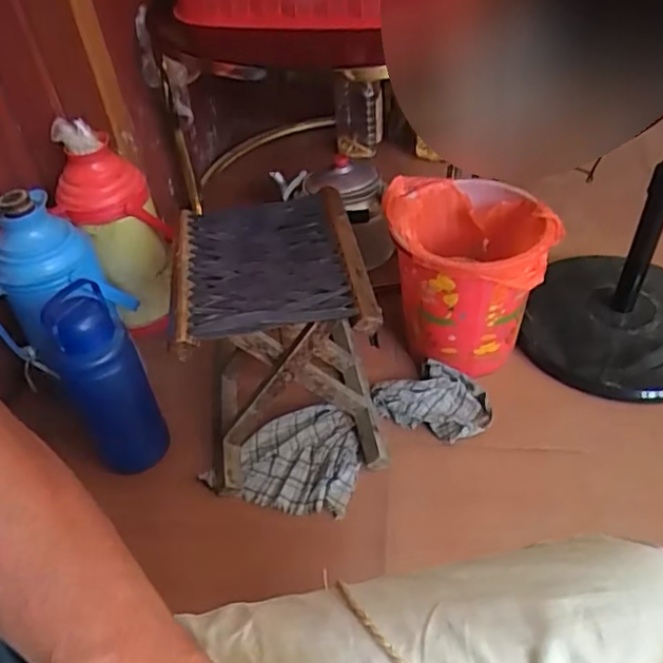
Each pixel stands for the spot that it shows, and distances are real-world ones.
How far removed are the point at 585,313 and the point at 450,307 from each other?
316 millimetres

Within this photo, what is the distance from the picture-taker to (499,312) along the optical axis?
963mm

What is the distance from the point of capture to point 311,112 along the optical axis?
1683mm

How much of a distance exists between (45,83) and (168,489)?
633 mm

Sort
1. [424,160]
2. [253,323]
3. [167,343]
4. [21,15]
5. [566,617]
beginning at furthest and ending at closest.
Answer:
[424,160]
[167,343]
[21,15]
[253,323]
[566,617]

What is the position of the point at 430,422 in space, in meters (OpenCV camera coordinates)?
(0.156, 0.142, 0.977)

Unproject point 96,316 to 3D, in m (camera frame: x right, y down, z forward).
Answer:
(-0.302, -0.019, 0.802)

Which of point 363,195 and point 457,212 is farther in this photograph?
point 363,195

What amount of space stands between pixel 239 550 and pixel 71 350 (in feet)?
1.188

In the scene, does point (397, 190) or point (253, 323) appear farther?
point (397, 190)

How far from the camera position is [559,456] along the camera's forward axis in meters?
0.921

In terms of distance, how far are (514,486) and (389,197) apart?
48.2cm

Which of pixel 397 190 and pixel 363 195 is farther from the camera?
pixel 363 195

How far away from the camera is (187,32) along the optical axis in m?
1.106

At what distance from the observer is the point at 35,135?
954 millimetres

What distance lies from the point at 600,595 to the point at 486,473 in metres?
0.603

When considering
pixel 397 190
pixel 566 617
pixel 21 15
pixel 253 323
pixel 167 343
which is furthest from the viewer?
pixel 167 343

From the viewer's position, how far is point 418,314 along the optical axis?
3.298 feet

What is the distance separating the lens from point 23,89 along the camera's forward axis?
926 mm

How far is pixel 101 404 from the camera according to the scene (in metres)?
0.882

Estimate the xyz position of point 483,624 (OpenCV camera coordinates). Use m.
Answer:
(0.079, 0.152, 0.323)

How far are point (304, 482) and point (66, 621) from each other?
643 millimetres

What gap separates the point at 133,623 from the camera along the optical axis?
300mm
